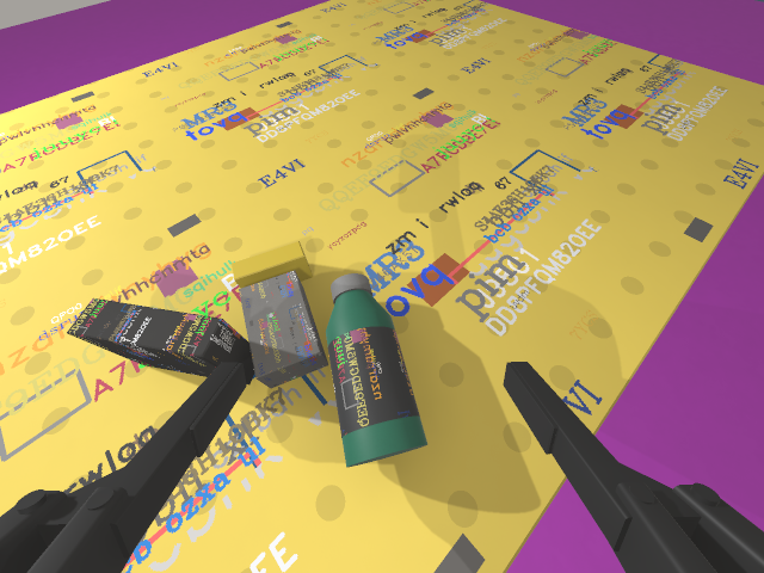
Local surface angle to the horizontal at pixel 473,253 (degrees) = 0°
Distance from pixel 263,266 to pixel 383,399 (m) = 0.139 metres
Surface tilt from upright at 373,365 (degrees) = 83°
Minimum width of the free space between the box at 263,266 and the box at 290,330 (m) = 0.007 metres
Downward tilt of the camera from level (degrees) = 59°
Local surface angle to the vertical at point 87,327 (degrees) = 90°
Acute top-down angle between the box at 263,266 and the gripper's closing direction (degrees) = 23°
